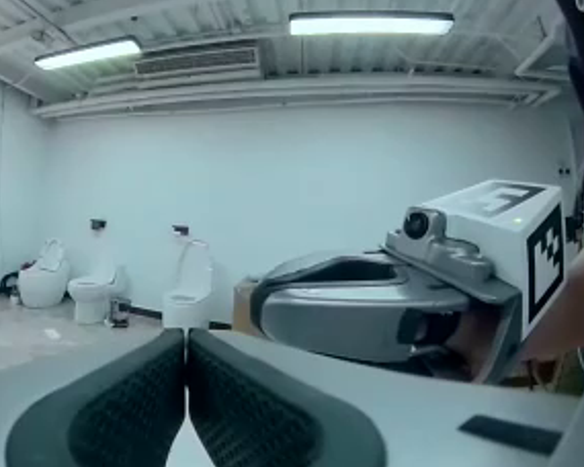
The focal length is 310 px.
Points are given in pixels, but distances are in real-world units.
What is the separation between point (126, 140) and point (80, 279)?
1.742 metres

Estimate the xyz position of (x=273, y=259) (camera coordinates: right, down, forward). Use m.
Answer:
(-0.183, 0.265, 3.284)

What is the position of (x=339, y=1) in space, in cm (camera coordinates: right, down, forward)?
(48.5, -173.9, 207.8)

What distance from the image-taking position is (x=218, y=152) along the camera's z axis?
3239 mm

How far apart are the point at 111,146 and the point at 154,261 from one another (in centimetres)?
153.3

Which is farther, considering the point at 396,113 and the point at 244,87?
the point at 396,113

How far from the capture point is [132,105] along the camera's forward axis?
2.890 m

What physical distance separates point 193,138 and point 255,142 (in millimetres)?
703

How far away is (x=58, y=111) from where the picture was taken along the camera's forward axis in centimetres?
283.3

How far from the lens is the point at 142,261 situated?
3.247 meters

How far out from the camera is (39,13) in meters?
1.466

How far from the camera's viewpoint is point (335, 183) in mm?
3281

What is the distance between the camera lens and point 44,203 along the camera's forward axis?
3.214m

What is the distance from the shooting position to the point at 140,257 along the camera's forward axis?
3250 mm

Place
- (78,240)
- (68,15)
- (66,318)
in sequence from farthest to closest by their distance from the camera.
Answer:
(78,240), (66,318), (68,15)

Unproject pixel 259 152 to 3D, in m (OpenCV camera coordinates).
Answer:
(-0.323, -0.854, 3.249)

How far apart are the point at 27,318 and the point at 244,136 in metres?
3.017

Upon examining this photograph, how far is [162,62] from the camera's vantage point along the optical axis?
2.418 metres

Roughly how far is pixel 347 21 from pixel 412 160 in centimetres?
179.0

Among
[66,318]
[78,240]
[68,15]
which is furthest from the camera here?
[78,240]

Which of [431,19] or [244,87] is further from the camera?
[244,87]

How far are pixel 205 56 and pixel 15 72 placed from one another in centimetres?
236.9
